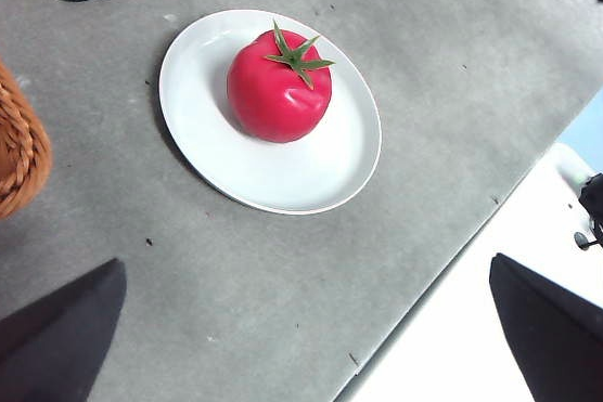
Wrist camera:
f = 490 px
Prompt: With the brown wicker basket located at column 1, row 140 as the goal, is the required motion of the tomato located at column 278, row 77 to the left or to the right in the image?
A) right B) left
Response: B

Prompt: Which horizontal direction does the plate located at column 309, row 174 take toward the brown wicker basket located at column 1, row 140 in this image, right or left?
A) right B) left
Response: B

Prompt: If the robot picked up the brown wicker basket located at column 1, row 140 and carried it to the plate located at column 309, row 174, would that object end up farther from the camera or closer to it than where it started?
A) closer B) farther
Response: B

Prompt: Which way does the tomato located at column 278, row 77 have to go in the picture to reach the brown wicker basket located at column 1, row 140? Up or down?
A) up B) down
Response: B

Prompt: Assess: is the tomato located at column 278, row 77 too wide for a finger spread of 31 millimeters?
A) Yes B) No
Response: A

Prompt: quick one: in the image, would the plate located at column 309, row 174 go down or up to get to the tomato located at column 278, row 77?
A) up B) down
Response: A

